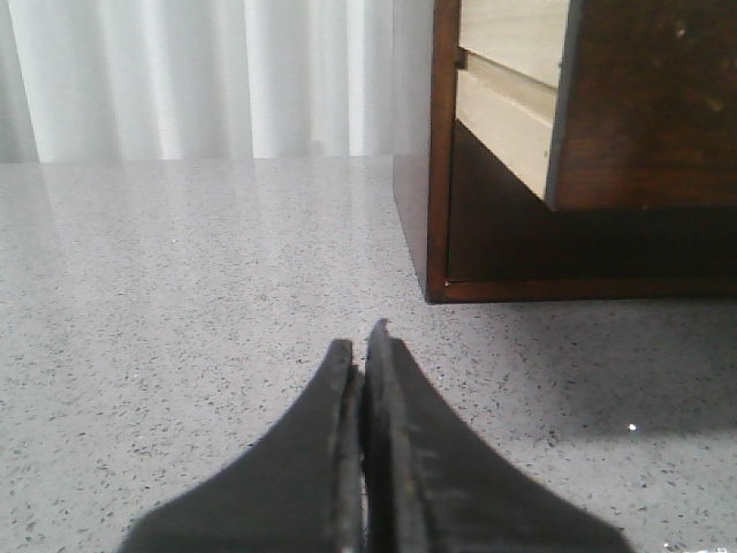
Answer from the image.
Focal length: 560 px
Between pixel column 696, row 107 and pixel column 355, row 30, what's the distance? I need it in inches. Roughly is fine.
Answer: around 23 inches
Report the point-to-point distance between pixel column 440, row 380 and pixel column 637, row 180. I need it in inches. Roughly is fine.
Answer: around 6 inches
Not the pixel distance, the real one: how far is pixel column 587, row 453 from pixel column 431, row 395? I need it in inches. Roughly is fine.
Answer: around 7 inches
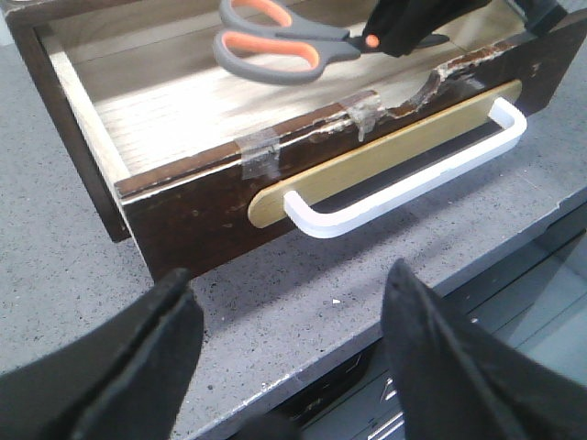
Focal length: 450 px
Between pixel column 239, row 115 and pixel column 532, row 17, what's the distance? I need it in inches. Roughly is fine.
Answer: around 8 inches
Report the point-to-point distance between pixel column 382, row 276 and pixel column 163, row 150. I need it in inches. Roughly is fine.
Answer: around 8 inches
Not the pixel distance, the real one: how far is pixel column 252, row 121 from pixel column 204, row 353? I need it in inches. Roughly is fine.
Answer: around 7 inches
